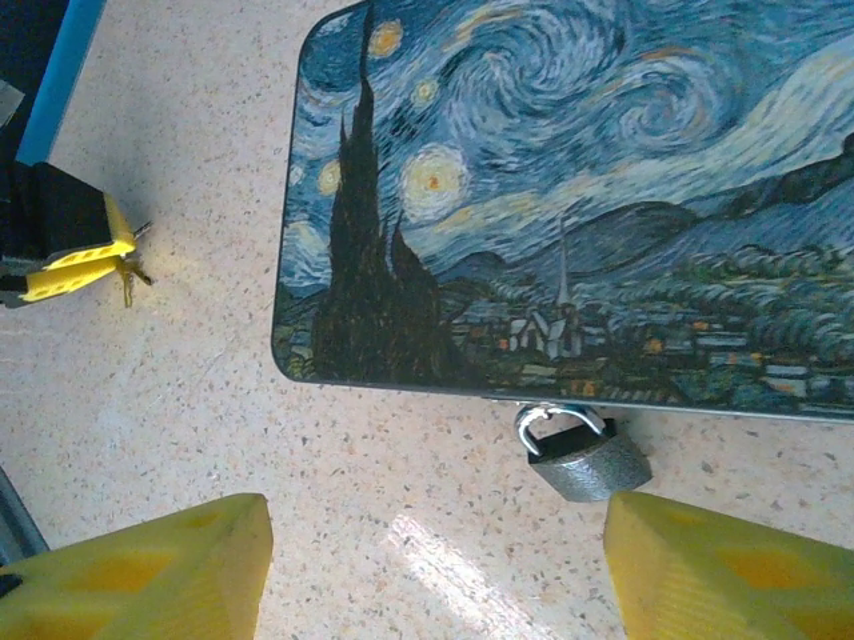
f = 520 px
(1) For alignment with the dark patterned box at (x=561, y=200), what lateral step should the arm take, in centimetres? Just the number. Use signs: + is right.
Solution: +3.1
(2) Would the hand remain short of the dark patterned box following a 2.8 centimetres forward move along its axis?
Solution: yes
(3) Should you shift left or right to be lined up with the padlock?
Solution: right
(4) how much further does the gripper need to advance to be level with the padlock
(in centimetres) Just the number.
Solution: 6.2
